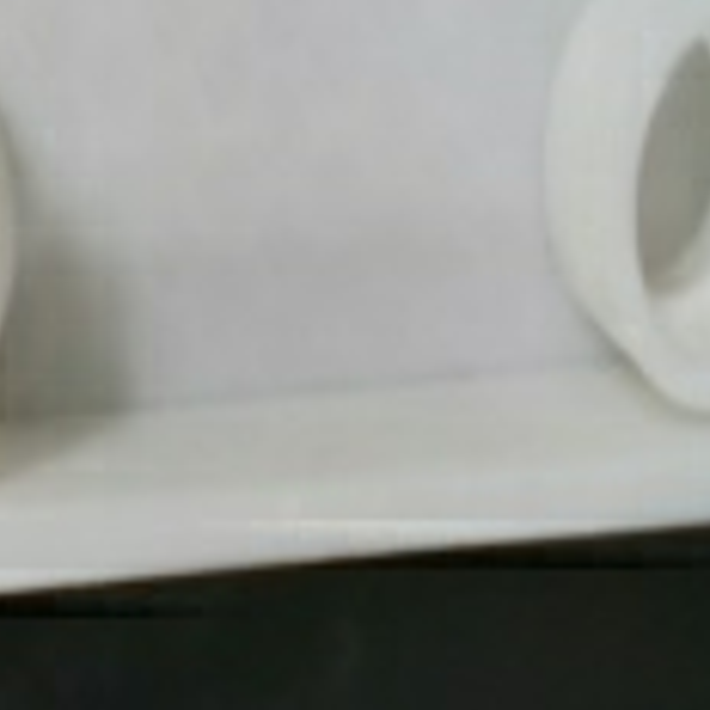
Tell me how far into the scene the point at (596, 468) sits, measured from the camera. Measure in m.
0.134 meters.
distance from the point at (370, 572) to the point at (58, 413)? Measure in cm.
5.4 centimeters.
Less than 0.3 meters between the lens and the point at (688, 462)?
Yes.
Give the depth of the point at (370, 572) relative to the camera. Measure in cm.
16.4 centimeters.
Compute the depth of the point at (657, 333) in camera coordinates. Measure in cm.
13.4 centimeters.
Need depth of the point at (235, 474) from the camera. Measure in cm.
13.2 centimeters.
